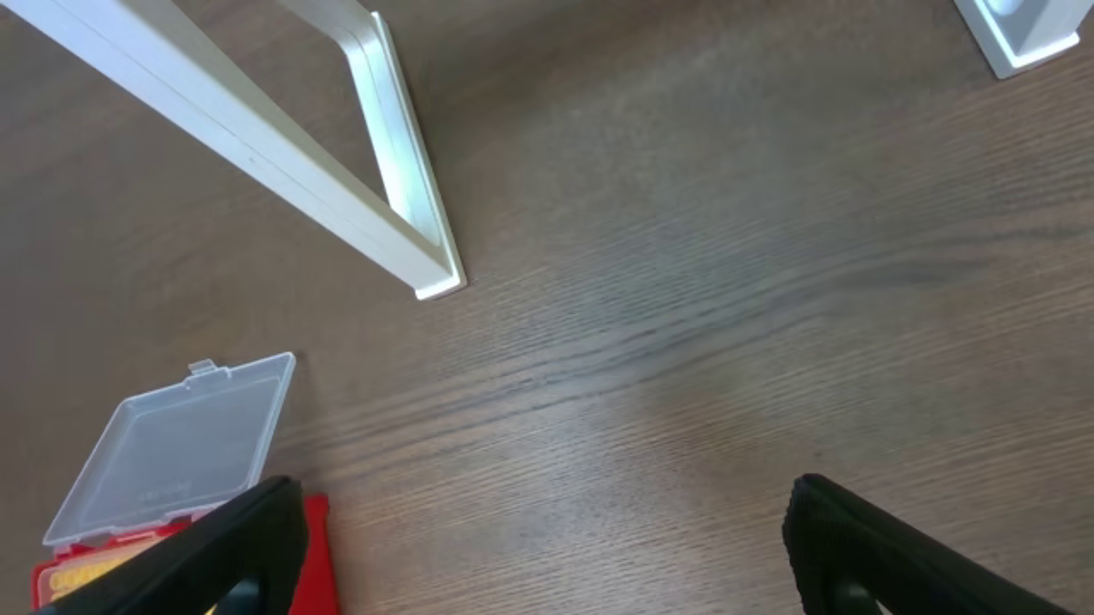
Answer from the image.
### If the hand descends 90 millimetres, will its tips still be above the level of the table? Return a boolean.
true

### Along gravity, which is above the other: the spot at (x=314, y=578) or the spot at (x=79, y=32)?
the spot at (x=79, y=32)

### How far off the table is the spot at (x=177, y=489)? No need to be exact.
45 millimetres

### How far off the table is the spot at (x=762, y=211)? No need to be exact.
0 millimetres

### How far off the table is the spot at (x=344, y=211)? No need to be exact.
87 millimetres

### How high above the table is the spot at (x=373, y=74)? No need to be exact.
15 millimetres

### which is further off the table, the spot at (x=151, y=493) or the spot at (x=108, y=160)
the spot at (x=151, y=493)

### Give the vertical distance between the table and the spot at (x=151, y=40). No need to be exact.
169 millimetres

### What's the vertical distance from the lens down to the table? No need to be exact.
272 millimetres

